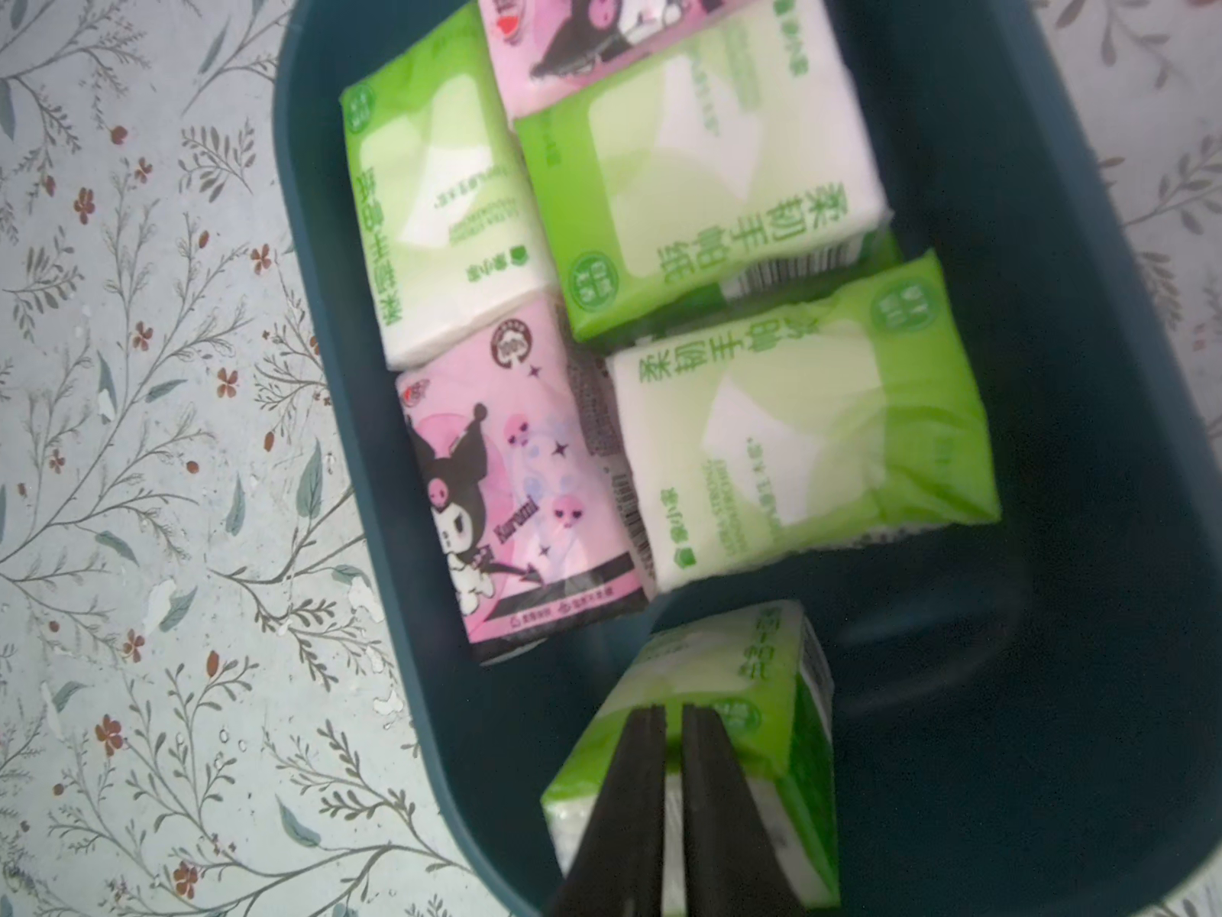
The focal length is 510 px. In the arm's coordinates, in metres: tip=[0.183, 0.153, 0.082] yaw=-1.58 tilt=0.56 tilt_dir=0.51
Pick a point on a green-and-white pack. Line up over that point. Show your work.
Green-and-white pack: at (706, 179)
Spot straight below the gripper: (742, 622)
Offset right in the image ≈ 0.002 m
Offset up in the image ≈ 0.103 m
Image right, in the arm's axes = (cos(yaw), sin(yaw)) = (cos(-1.58), sin(-1.58)) = (-0.009, -1.000)
Image up, in the arm's axes = (-sin(yaw), cos(yaw)) = (1.000, -0.009)
Move = offset right · image right + offset up · image up = 0.002 · (-0.009, -1.000) + 0.103 · (1.000, -0.009) = (0.103, -0.003) m
Target = tip + move = (0.183, 0.153) + (0.103, -0.003) = (0.286, 0.150) m
Length of the move = √(0.103² + (-0.003)²) = 0.103 m
Lined up before the move (within 0.02 m)? 0.103 ≥ 0.02, so no
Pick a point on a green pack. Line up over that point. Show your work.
Green pack: at (808, 428)
Spot straight below the gripper: (742, 622)
Offset right in the image ≈ 0.024 m
Offset up in the image ≈ 0.054 m
Image right, in the arm's axes = (cos(yaw), sin(yaw)) = (cos(-1.58), sin(-1.58)) = (-0.009, -1.000)
Image up, in the arm's axes = (-sin(yaw), cos(yaw)) = (1.000, -0.009)
Move = offset right · image right + offset up · image up = 0.024 · (-0.009, -1.000) + 0.054 · (1.000, -0.009) = (0.054, -0.024) m
Target = tip + move = (0.183, 0.153) + (0.054, -0.024) = (0.237, 0.129) m
Length of the move = √(0.054² + (-0.024)²) = 0.059 m
Lined up before the move (within 0.02 m)? 0.059 ≥ 0.02, so no
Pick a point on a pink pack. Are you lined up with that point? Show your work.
Pink pack: at (507, 406)
Spot straight below the gripper: (742, 622)
Offset right in the image ≈ -0.044 m
Offset up in the image ≈ 0.060 m
Image right, in the arm's axes = (cos(yaw), sin(yaw)) = (cos(-1.58), sin(-1.58)) = (-0.009, -1.000)
Image up, in the arm's axes = (-sin(yaw), cos(yaw)) = (1.000, -0.009)
Move = offset right · image right + offset up · image up = -0.044 · (-0.009, -1.000) + 0.060 · (1.000, -0.009) = (0.060, 0.043) m
Target = tip + move = (0.183, 0.153) + (0.060, 0.043) = (0.243, 0.196) m
Length of the move = √(0.060² + 0.043²) = 0.074 m
Lined up (within 0.02 m)? 0.074 ≥ 0.02, so no
